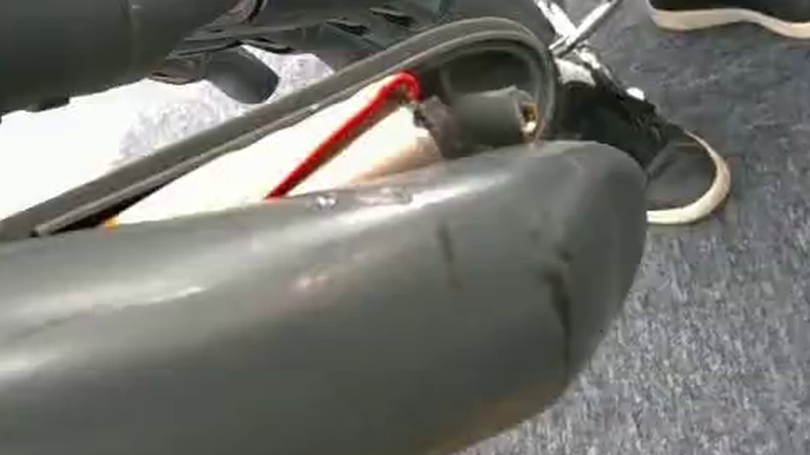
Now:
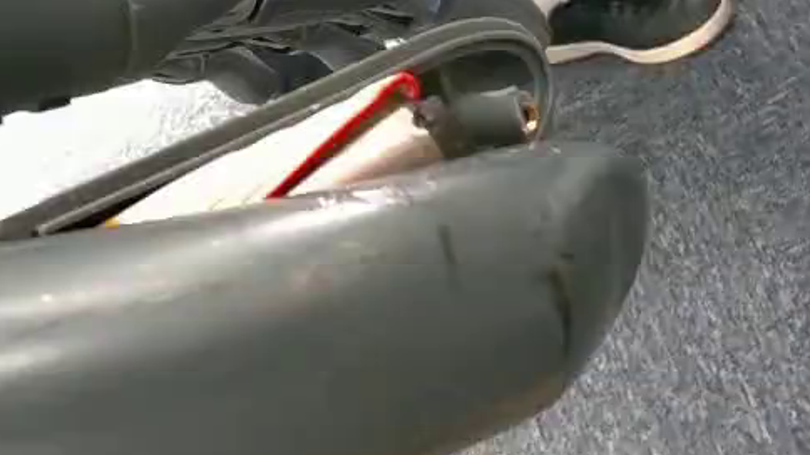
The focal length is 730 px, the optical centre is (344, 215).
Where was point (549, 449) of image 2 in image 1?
[646, 448]
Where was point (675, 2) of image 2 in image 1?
out of view
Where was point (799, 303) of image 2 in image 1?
out of view
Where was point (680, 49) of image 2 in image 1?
out of view
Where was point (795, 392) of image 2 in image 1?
out of view
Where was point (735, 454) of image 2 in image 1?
out of view
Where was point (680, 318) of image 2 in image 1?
out of view
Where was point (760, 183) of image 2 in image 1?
out of view
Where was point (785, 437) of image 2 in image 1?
out of view
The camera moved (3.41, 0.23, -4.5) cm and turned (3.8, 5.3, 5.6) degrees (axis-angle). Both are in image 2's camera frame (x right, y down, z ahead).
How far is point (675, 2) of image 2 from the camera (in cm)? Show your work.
Same point in image 1: out of view, so can't triangulate
Depth ≈ 87.3 cm
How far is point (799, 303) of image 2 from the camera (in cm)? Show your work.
Same point in image 1: out of view, so can't triangulate
Depth ≈ 65.0 cm
